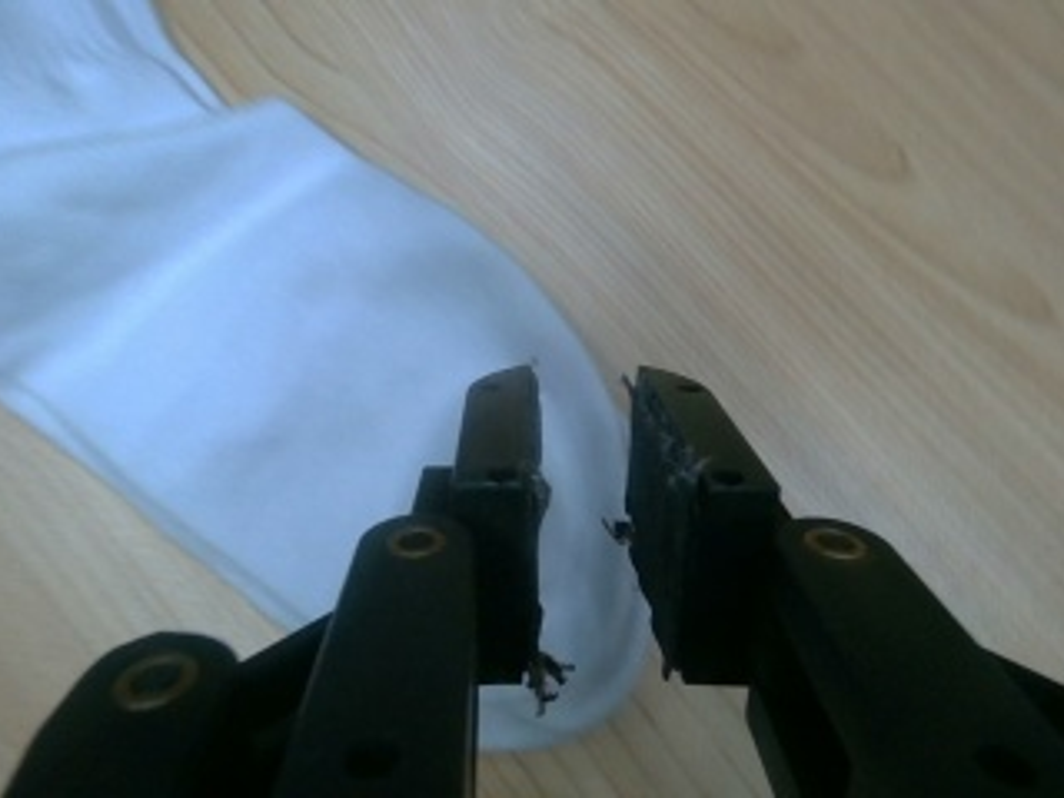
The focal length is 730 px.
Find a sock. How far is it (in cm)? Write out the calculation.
Pixel: (224, 300)
Opposite edges: (127, 494), (343, 147)
Span in the image = √((343 − 127)² + (494 − 147)²) = 409 px
Real span ≈ 9.1 cm
Depth = focal length × real span ÷ span in the image = 730 × 9.1 ÷ 409 = 16.2 cm
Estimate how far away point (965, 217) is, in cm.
18.2
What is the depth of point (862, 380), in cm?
17.2
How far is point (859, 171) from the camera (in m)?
0.182
